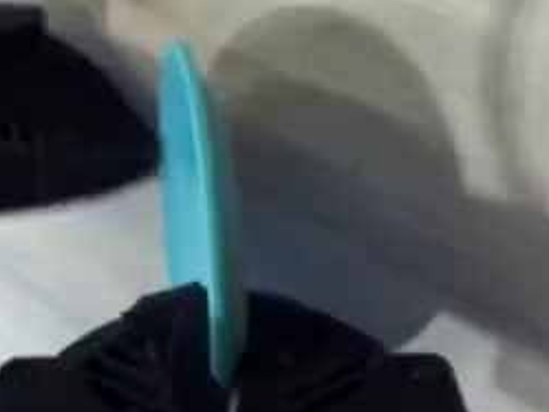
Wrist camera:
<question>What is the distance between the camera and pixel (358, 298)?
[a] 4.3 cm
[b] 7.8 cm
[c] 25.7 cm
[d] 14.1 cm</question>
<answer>c</answer>
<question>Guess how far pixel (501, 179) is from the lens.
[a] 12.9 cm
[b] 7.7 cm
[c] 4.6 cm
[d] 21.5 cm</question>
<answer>d</answer>
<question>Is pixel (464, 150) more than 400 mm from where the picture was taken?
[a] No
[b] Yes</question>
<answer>a</answer>
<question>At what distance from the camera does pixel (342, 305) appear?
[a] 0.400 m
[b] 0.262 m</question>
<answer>b</answer>
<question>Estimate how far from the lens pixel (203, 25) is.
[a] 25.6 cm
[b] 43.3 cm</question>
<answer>a</answer>
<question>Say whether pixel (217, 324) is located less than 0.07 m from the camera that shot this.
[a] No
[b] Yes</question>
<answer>a</answer>
